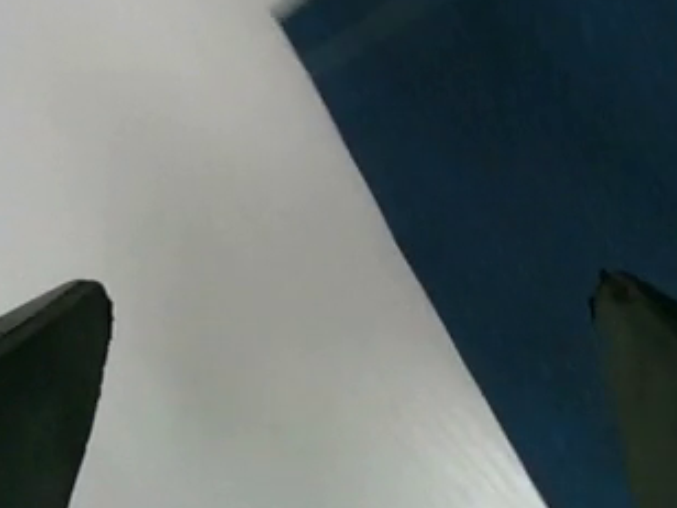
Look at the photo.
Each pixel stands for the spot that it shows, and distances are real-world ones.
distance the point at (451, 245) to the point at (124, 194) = 11 centimeters.
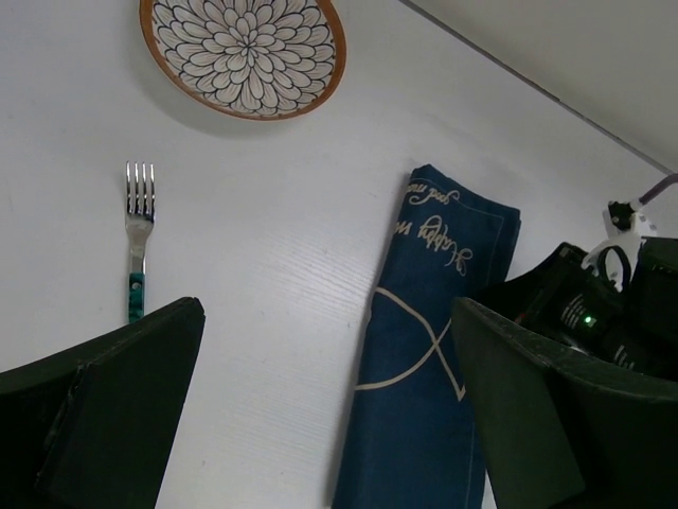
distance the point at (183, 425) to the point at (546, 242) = 48 centimeters.
